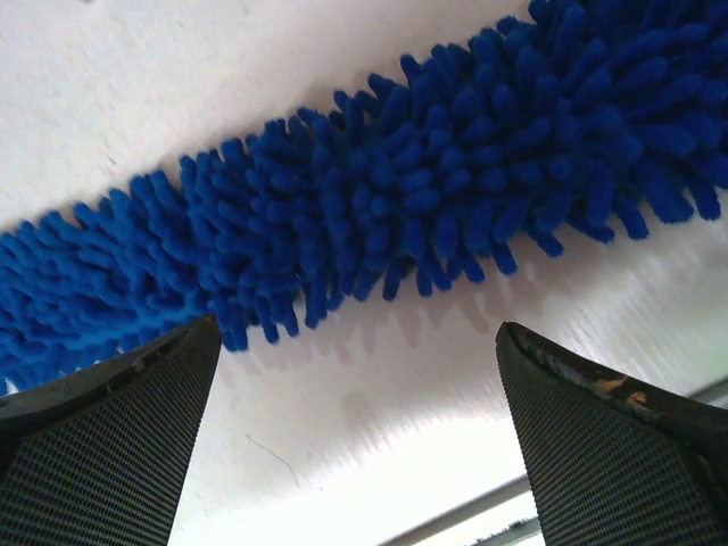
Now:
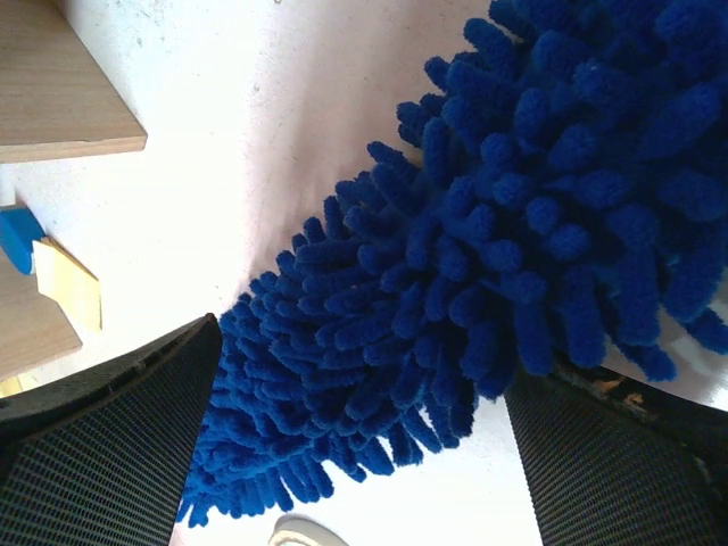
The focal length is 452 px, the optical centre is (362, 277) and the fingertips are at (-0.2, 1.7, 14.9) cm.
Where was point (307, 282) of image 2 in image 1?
[259, 162]
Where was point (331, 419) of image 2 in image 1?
[236, 277]
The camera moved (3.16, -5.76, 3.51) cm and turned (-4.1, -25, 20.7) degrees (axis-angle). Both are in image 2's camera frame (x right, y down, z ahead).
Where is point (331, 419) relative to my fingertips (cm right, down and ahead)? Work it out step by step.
Same point in image 1: (236, 277)
Lens distortion: small
With the camera's turn undone = (236, 277) rotated by (4.1, 25, -20.7) degrees = (435, 253)
Shift in y = 253 - 419 = -166 px
Pixels from centre = 253 - 277 = -24 px
Depth = (focal length × move down - pixels from centre × move ahead) / shift = (452 × (-5.76) - (-24) × 3.51) / (-166) = (-2603.52 - (-84.24)) / (-166) = -2519.28 / (-166) = 15.2 cm
Right of the camera = (x - centre x) × depth / focal length = (331 - 362) × 15.2 / 452 = -1.0 cm
Down from the camera = (y - centre y) × depth / focal length = (419 - 277) × 15.2 / 452 = 4.8 cm
From the fingertips = (right, down, depth) - fingertips = (-1.0, 4.8, 15.2) - (-0.2, 1.7, 14.9) = (-0.8, 3.1, 0.3) cm
Between the fingers? no
